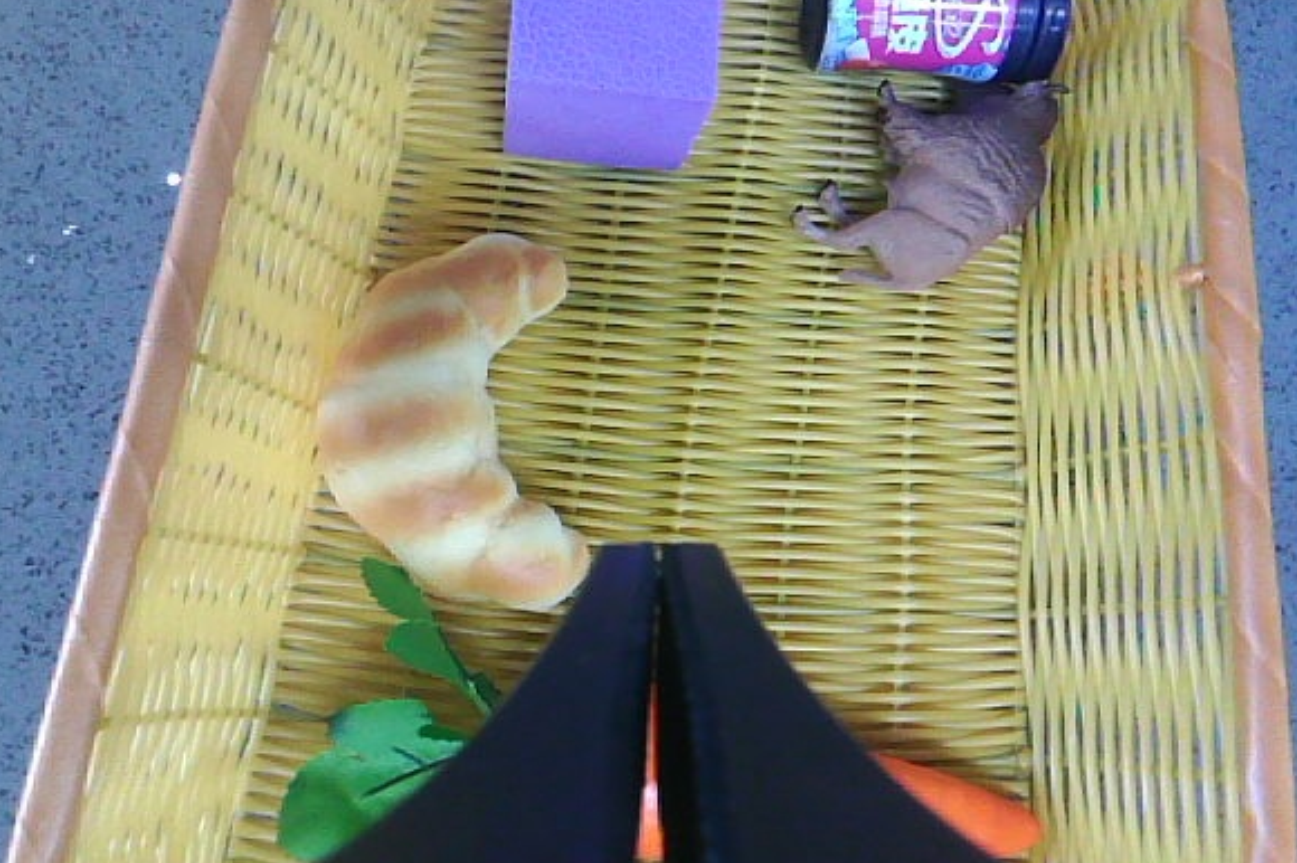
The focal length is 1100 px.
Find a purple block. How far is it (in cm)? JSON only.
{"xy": [616, 14], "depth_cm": 31.7}
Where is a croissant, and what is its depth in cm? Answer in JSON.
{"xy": [408, 443], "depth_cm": 29.7}
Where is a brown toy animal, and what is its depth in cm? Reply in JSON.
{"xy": [969, 179], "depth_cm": 34.7}
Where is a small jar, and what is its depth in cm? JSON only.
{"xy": [949, 3], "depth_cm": 35.0}
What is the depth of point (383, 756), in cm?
27.8
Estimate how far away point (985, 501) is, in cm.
34.7
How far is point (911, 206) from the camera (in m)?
0.35
